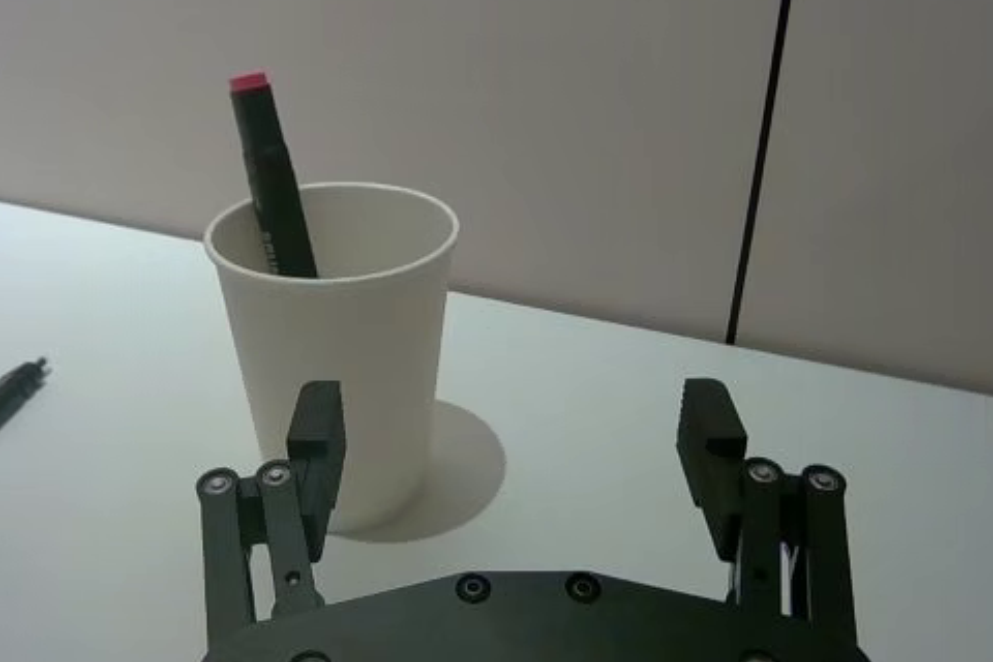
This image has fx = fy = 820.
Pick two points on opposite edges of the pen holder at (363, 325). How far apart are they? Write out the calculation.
True size ≈ 12.8 cm
Edges: (318, 186), (405, 505)
Size in the image = √((405 - 318)² + (505 - 186)²) = 331 px
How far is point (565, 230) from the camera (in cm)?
44.9
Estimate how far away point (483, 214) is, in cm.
46.3
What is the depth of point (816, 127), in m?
0.380
